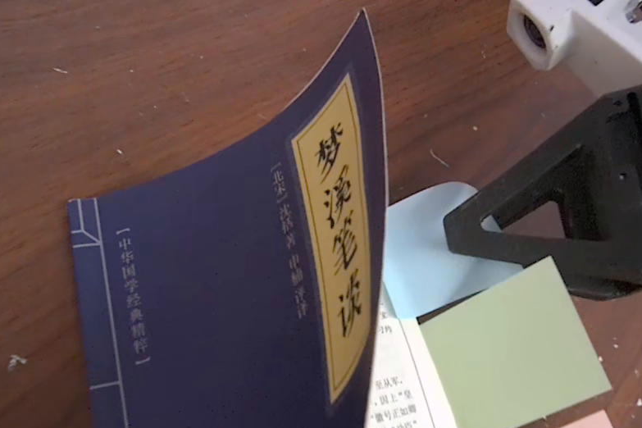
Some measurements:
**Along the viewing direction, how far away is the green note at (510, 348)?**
approx. 22.4 cm

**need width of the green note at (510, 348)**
approx. 5.8 cm

